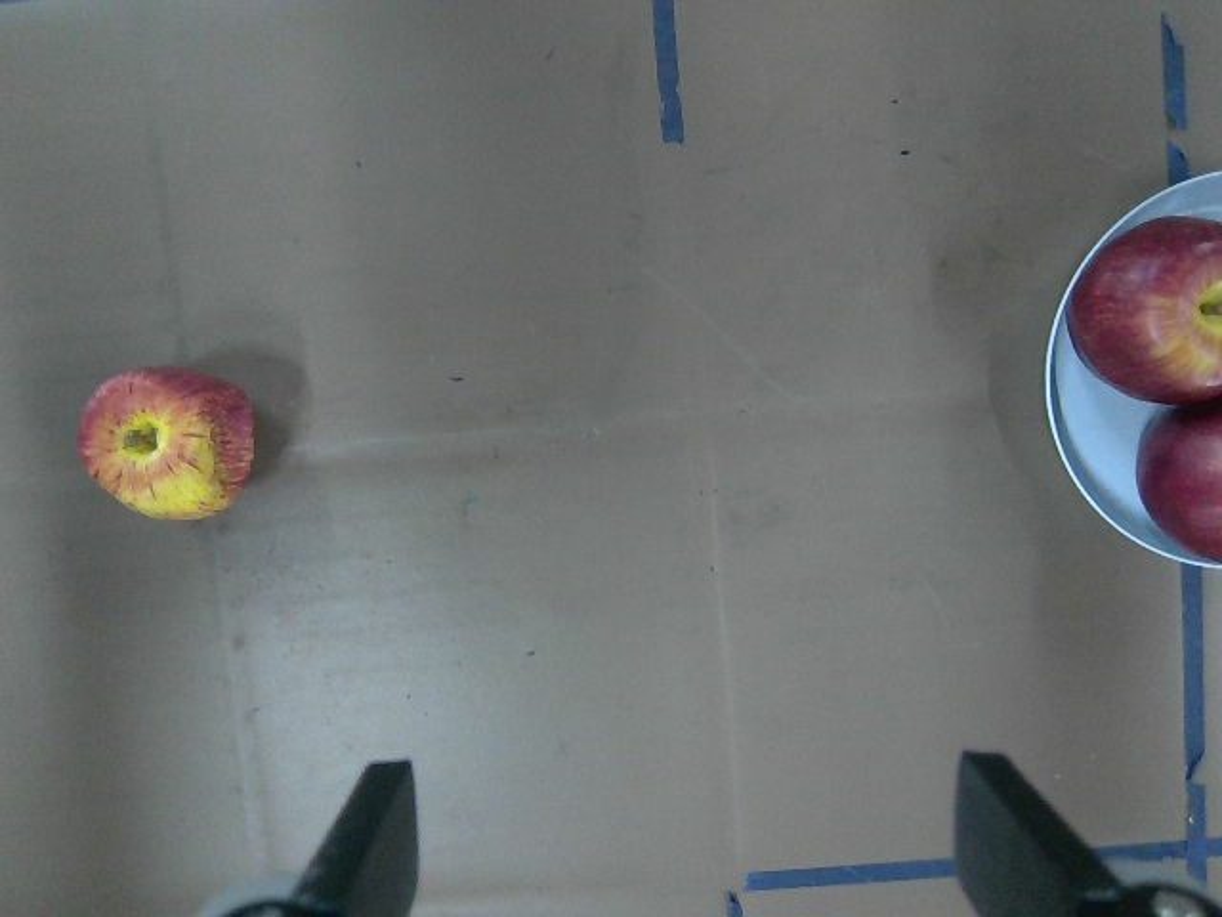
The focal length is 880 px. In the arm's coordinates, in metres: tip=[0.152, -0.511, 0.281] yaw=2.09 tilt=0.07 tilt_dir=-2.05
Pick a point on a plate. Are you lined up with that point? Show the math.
Plate: at (1096, 421)
Going straight down, the gripper lands at: (664, 558)
Gap right in the picture ≈ 0.204 m
Gap up in the picture ≈ 0.064 m
Picture right, in the arm's axes = (cos(yaw), sin(yaw)) = (cos(2.09), sin(2.09)) = (-0.496, 0.868)
Picture up, in the arm's axes = (-sin(yaw), cos(yaw)) = (-0.868, -0.496)
Move = gap right * picture right + gap up * picture up = 0.204 * (-0.496, 0.868) + 0.064 * (-0.868, -0.496) = (-0.157, 0.145) m
New position = tip + move = (0.152, -0.511) + (-0.157, 0.145) = (-0.005, -0.366) m
Distance to move = sqrt((-0.157)^2 + 0.145^2) = 0.214 m
Lined up (within 0.02 m)? 0.214 >= 0.02, so no
